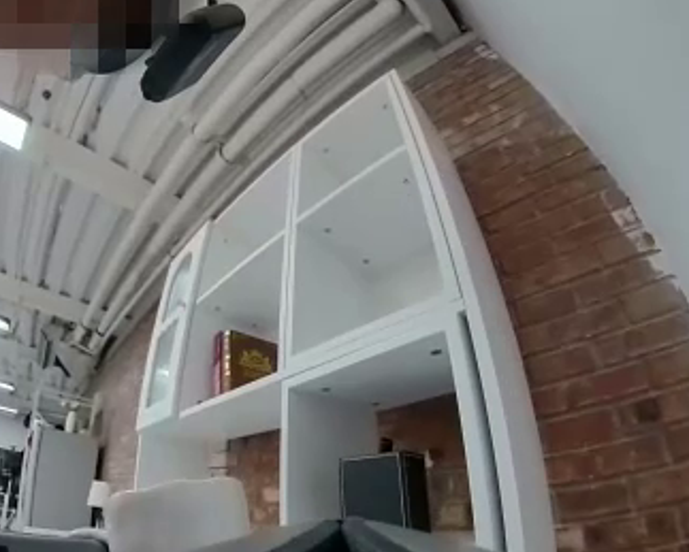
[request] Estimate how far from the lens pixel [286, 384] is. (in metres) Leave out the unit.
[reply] 0.464
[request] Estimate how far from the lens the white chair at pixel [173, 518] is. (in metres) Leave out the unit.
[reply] 0.139
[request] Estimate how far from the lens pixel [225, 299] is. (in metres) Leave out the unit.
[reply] 0.861
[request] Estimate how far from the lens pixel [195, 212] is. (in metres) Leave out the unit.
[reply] 1.830
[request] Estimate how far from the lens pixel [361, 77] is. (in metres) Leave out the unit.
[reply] 1.341
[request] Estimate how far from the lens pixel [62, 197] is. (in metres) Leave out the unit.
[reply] 2.015
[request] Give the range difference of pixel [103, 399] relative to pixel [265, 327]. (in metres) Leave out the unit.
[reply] 1.752
